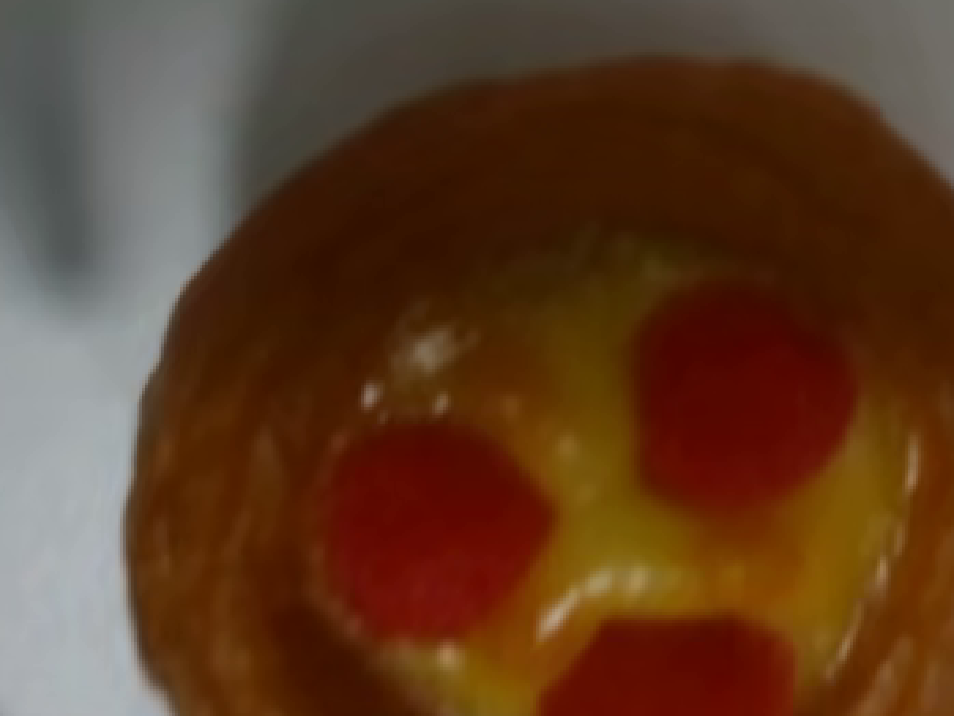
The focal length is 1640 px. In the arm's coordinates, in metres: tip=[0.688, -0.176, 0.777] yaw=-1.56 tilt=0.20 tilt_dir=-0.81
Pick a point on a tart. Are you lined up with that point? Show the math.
Tart: pixel (591, 449)
Spot straight below the gripper: (588, 594)
Offset right in the image ≈ 0.000 m
Offset up in the image ≈ 0.011 m
Image right, in the arm's axes = (cos(yaw), sin(yaw)) = (cos(-1.56), sin(-1.56)) = (0.011, -1.000)
Image up, in the arm's axes = (-sin(yaw), cos(yaw)) = (1.000, 0.011)
Move = offset right × image right + offset up × image up = 0.000 × (0.011, -1.000) + 0.011 × (1.000, 0.011) = (0.011, 0.000) m
Goal = tip + move = (0.688, -0.176) + (0.011, 0.000) = (0.699, -0.176) m
Length of the move = √(0.011² + 0.000²) = 0.011 m
Lined up (within 0.02 m)? 0.011 < 0.02, so yes
